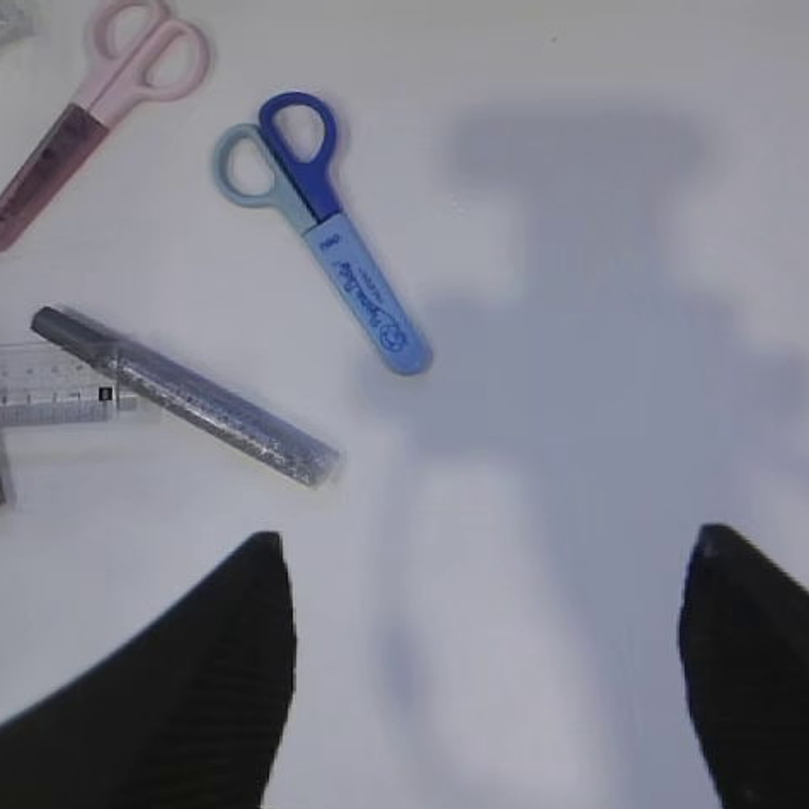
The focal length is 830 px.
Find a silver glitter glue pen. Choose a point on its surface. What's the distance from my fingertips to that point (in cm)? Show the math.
Where the fingertips would meet: at (482, 552), depth ~ 12.1 cm
Silver glitter glue pen: at (181, 395), depth ~ 31.6 cm
Forward = object depth - fingertip depth = 31.6 - 12.1 = 19.5 cm
Right of the fingertips ~ -11.5 cm
Down from the fingertips ~ -1.8 cm
Straight-line distance = sqrt(forward**2 + right**2 + down**2) = sqrt(19.5**2 + (-11.5)**2 + (-1.8)**2) = 22.7 cm
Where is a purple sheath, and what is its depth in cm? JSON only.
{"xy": [87, 120], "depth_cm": 34.0}
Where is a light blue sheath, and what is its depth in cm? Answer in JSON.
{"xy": [326, 230], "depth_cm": 32.2}
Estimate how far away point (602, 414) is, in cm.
31.0
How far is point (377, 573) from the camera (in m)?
0.31
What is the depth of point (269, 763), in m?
0.11
